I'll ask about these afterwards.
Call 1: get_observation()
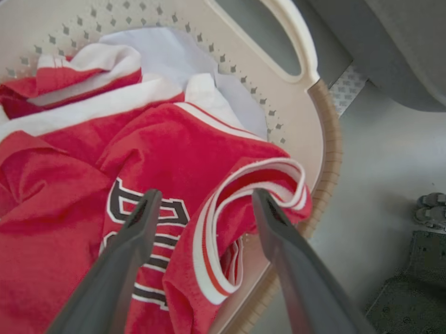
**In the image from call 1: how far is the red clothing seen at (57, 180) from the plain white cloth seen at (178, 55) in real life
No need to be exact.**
approx. 0.14 m

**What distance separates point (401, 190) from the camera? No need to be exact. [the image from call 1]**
approx. 0.42 m

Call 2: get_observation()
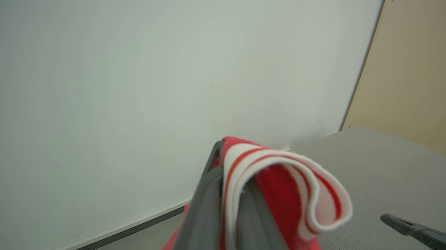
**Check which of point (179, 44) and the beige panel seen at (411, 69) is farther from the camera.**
the beige panel seen at (411, 69)

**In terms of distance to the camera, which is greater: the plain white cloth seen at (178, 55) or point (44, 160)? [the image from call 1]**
the plain white cloth seen at (178, 55)

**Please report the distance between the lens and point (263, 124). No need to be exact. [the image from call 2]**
approx. 0.92 m

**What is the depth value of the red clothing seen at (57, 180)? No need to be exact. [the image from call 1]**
approx. 0.15 m

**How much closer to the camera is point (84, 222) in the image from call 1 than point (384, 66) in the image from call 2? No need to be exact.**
0.87 m

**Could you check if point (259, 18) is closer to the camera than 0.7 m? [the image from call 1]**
yes

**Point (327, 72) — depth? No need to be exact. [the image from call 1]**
approx. 0.37 m

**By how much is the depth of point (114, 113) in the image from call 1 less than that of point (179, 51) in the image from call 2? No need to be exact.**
0.38 m

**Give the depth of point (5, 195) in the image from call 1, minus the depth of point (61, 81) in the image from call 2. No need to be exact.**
-0.26 m

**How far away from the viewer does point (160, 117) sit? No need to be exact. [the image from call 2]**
approx. 0.59 m

